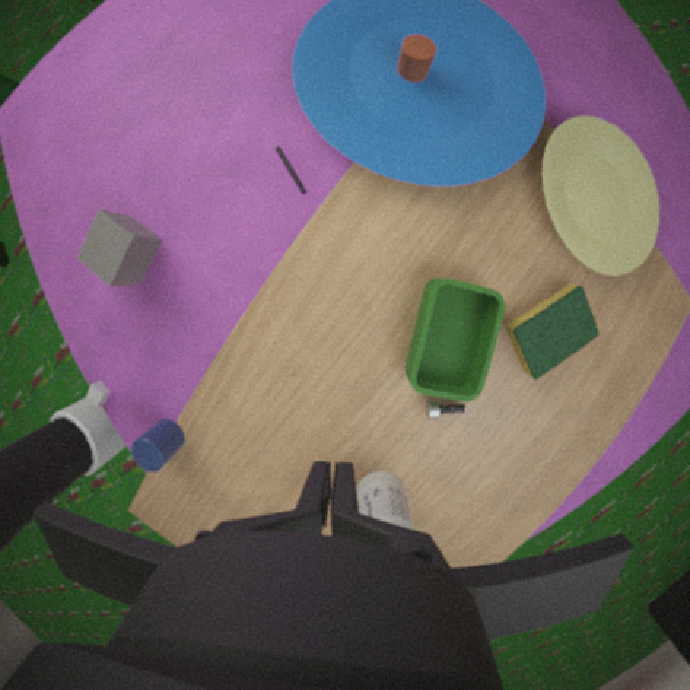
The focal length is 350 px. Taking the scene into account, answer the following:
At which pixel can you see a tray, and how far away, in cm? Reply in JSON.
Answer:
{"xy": [454, 339], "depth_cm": 32.3}

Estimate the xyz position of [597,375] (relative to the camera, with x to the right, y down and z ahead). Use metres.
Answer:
(0.286, 0.040, 0.331)

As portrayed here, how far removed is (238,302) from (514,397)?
0.962ft

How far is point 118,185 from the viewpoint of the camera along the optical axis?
0.303 metres

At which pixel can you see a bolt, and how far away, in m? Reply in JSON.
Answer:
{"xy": [436, 409], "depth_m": 0.321}

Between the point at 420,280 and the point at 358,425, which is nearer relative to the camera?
the point at 420,280

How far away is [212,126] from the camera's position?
0.290 meters

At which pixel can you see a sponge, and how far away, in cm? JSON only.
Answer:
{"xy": [553, 331], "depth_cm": 29.7}

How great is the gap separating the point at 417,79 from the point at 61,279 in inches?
17.80

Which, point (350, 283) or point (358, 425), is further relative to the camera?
point (358, 425)

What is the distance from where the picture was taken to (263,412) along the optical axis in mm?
345

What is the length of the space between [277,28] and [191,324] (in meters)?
0.333

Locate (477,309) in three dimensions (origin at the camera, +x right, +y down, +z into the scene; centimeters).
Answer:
(12.5, -3.2, 31.7)

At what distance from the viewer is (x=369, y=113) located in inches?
11.01

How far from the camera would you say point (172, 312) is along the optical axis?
1.081 ft

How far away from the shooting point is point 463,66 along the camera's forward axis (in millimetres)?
265

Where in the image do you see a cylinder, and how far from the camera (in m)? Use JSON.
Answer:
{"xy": [158, 445], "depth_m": 0.303}

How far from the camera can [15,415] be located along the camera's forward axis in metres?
1.132

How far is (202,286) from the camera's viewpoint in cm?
32.4

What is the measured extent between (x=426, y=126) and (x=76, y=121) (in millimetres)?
418

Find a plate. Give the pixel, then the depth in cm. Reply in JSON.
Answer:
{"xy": [432, 114], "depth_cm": 27.8}

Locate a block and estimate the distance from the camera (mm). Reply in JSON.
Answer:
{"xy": [118, 248], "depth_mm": 265}
